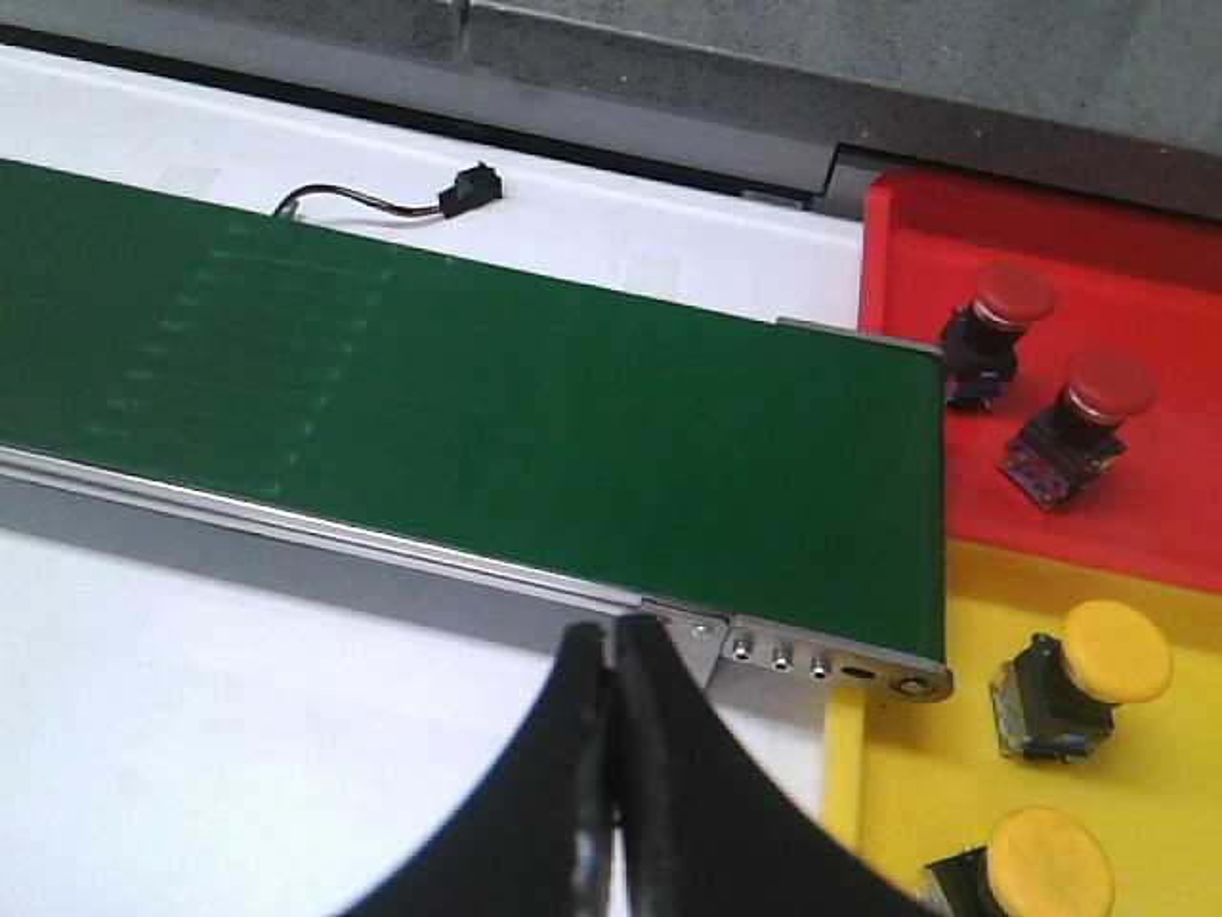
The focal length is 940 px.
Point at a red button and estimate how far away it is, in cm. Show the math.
Location: (1016, 295)
Endpoints: (976, 293), (1054, 293)
Size in the image = 1054 - 976 = 78 px
Actual size ≈ 3.6 cm
Depth = focal length * actual size / size in the image = 940 * 3.6 / 78 = 43.4 cm
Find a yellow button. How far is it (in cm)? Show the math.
Location: (1051, 870)
Endpoints: (988, 861), (1108, 861)
Size in the image = 1108 - 988 = 120 px
Actual size ≈ 3.7 cm
Depth = focal length * actual size / size in the image = 940 * 3.7 / 120 = 29.0 cm
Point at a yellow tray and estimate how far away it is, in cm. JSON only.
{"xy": [913, 791], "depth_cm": 37.4}
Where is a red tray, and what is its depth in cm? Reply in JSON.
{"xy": [1135, 272], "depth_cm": 56.0}
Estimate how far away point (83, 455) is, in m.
0.357
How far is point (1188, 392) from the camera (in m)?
0.512
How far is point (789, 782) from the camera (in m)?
0.376
